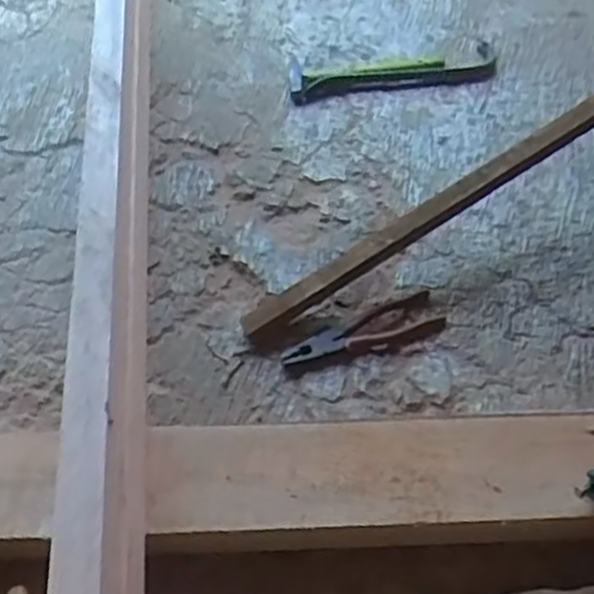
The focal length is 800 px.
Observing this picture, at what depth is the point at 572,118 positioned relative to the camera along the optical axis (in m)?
0.950

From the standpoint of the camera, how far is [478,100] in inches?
47.24

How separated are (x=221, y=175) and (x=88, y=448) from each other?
1.777 ft

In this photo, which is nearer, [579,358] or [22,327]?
[579,358]

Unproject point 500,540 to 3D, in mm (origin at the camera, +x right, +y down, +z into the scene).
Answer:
(199, 238, 775)

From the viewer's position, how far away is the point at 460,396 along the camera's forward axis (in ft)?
2.909

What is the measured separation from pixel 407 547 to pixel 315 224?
455mm

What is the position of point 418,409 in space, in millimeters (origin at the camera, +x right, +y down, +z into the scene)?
(135, 125, 884)

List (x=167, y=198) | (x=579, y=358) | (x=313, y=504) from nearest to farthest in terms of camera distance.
1. (x=313, y=504)
2. (x=579, y=358)
3. (x=167, y=198)

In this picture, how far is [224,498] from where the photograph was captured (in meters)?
0.777

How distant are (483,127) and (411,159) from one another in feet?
0.408

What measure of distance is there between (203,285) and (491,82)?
1.809ft

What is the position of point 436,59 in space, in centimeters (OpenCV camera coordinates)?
(21.5, -36.5, 124.9)

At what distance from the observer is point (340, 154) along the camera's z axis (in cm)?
115.6

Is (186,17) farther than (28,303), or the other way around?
(186,17)

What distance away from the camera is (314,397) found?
0.898 metres

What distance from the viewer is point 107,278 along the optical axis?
810 millimetres

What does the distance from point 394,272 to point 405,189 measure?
147mm

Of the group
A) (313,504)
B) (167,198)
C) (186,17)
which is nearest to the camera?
(313,504)

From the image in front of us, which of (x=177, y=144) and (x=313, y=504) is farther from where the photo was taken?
(x=177, y=144)

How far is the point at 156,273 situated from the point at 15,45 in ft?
1.935

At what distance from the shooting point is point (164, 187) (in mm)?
1118

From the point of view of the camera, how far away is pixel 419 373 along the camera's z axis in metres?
0.912
